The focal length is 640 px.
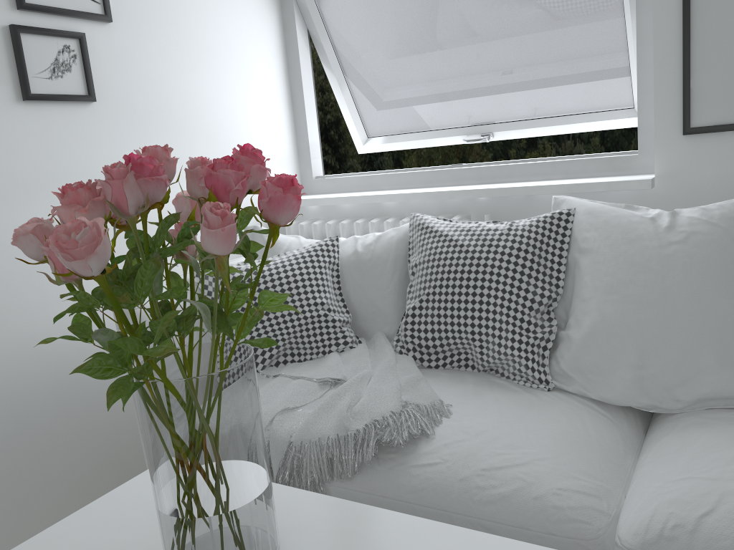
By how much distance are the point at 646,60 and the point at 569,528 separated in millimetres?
1494

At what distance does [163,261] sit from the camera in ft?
2.56

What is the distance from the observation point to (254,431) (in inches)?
33.9

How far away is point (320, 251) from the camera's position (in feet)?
6.40

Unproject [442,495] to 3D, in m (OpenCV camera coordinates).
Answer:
(0.15, 0.44, 1.28)

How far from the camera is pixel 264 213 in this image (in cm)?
79

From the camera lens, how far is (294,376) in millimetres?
1761

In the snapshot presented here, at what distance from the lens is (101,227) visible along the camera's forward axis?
0.62 metres

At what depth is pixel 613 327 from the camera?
4.95 ft

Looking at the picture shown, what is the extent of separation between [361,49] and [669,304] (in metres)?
1.74

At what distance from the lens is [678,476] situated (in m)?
1.19

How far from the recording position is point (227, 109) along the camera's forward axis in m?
2.37

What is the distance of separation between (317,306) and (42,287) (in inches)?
30.1

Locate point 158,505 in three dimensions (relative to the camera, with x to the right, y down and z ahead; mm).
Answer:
(-282, 312, 859)

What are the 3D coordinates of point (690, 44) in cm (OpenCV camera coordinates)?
(91, -65, 179)

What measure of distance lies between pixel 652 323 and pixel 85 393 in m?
1.57

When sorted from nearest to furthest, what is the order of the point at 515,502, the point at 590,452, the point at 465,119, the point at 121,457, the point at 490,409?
the point at 515,502 < the point at 590,452 < the point at 490,409 < the point at 121,457 < the point at 465,119

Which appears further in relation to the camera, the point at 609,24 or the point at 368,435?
the point at 609,24

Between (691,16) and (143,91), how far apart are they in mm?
1652

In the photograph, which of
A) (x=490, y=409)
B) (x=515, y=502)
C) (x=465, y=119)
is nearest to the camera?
(x=515, y=502)

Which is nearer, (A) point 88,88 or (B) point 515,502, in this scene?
(B) point 515,502

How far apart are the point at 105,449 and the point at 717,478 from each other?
1.64 m

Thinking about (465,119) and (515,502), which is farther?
(465,119)
